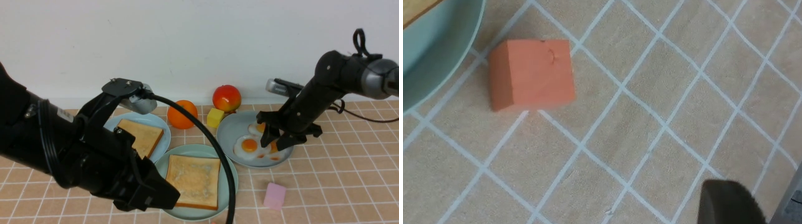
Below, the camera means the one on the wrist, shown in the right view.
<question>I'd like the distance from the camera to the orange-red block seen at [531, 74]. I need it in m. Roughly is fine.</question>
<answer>0.30</answer>
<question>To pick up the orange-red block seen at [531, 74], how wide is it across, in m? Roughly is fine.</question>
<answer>0.05</answer>
